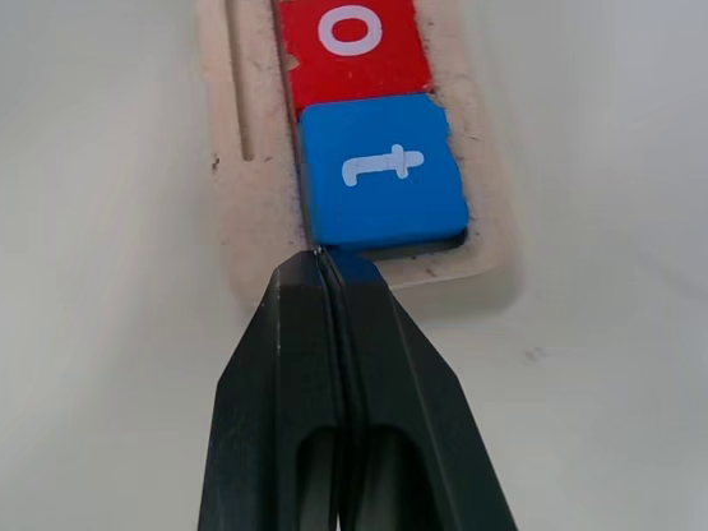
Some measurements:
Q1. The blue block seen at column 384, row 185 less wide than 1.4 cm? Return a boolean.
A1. False

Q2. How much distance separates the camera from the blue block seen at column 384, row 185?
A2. Its depth is about 10.0 cm.

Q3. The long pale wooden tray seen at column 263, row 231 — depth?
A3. 10.6 cm from the camera.

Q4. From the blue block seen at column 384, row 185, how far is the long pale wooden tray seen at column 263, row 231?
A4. I'd say 2.7 cm.

